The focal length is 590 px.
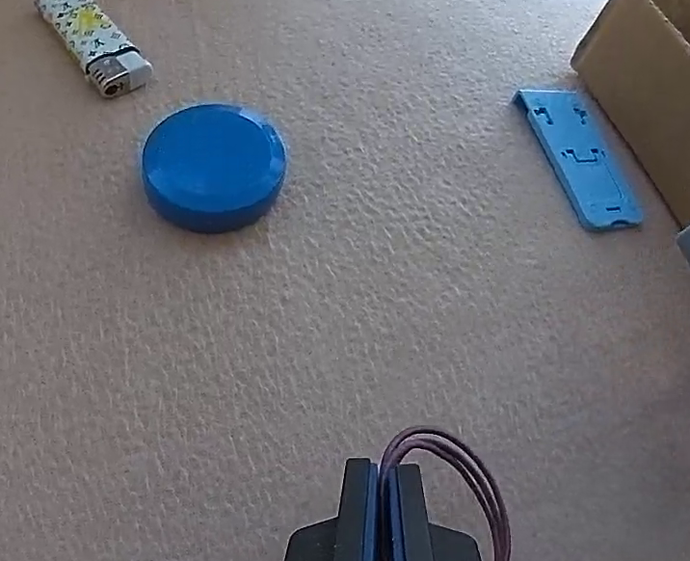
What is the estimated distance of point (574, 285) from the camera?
0.710ft

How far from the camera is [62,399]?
0.156 m

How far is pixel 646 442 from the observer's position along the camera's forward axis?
0.189 m

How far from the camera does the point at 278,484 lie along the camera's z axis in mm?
159

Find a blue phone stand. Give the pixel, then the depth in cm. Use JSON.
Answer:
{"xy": [581, 156], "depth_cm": 24.8}

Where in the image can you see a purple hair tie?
(476, 480)

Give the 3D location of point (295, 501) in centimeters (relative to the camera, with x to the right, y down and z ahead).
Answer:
(-1.4, 6.1, 15.7)

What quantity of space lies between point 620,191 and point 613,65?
0.070 m

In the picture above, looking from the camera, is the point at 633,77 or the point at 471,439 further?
the point at 633,77

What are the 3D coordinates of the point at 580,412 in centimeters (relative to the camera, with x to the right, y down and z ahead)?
(8.1, 4.5, 19.0)

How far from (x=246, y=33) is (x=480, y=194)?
12.6cm

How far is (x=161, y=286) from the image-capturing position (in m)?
0.181

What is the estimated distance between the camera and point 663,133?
0.243 m

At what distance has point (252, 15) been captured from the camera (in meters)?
0.256

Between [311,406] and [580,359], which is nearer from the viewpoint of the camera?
[311,406]

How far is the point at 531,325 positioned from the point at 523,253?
0.100 ft

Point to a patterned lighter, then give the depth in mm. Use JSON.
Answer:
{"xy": [92, 38], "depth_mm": 217}

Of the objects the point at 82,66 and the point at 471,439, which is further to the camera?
the point at 82,66

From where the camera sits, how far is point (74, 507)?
14.2 cm

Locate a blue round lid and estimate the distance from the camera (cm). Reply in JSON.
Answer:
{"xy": [215, 166], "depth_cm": 19.3}
